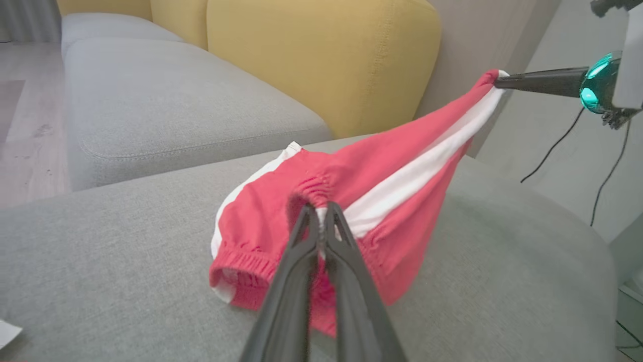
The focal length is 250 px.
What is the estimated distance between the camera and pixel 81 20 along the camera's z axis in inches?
51.04

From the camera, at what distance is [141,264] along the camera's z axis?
0.195m

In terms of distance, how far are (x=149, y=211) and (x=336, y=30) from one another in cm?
64.8

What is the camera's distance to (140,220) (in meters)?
0.235

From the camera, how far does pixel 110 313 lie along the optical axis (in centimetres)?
16.2

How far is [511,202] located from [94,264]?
568mm

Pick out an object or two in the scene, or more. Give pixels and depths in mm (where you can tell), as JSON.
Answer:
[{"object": "elastic waistband", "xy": [313, 193]}, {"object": "yellow backrest", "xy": [322, 55], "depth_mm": 705}]

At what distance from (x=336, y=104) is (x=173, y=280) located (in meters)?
0.632

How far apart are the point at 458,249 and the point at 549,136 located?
2.821 feet

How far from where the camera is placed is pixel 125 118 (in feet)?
1.460

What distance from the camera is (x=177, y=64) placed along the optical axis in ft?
2.522

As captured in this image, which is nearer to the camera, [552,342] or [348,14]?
[552,342]

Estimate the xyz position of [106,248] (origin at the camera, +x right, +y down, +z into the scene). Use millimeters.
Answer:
(-184, 48, 202)

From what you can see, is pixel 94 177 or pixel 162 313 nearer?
pixel 162 313

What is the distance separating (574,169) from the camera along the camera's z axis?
0.784 meters

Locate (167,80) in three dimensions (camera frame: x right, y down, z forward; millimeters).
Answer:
(-396, -289, 616)

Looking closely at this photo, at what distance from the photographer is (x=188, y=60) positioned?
0.841m

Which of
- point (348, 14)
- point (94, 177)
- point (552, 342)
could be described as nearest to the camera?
point (552, 342)
